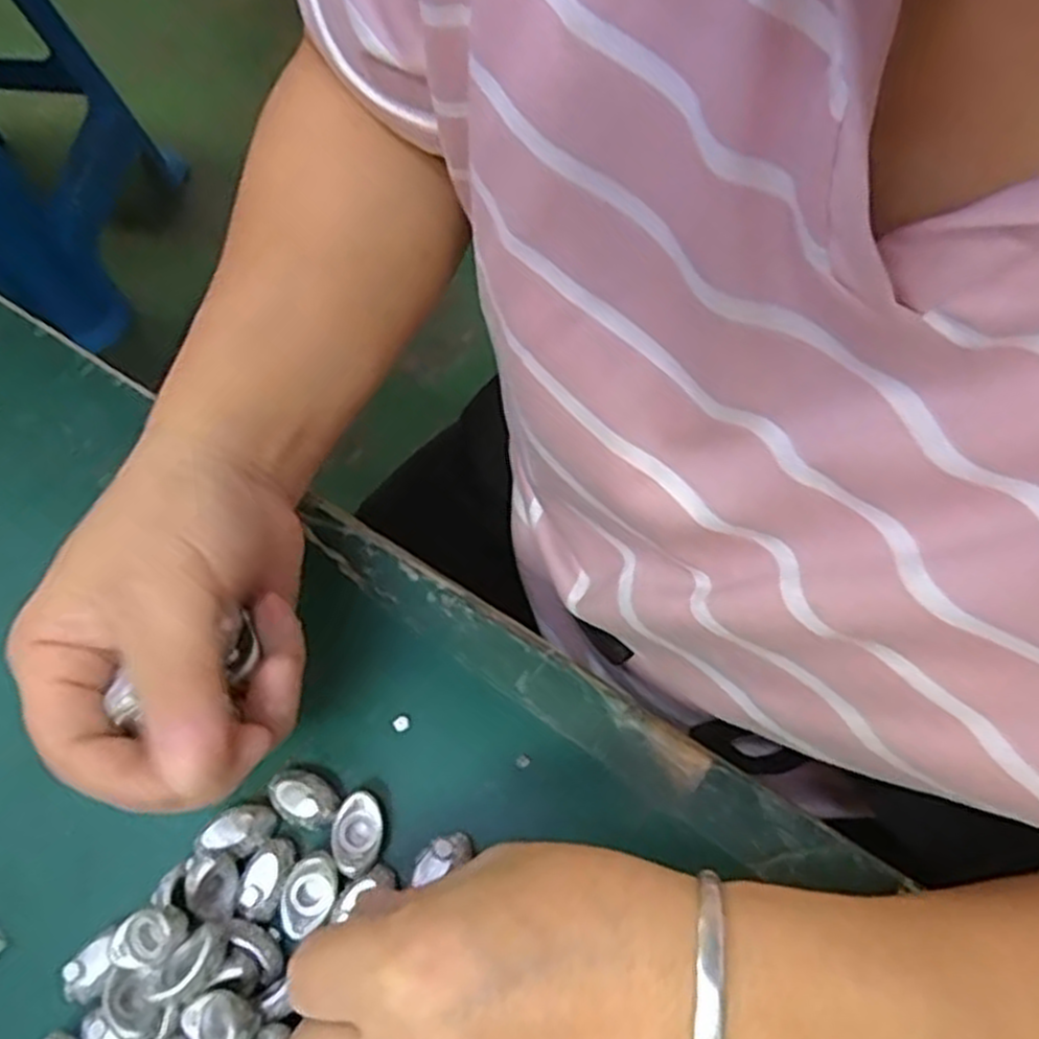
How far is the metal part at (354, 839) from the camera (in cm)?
28.4
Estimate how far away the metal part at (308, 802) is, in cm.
28.8
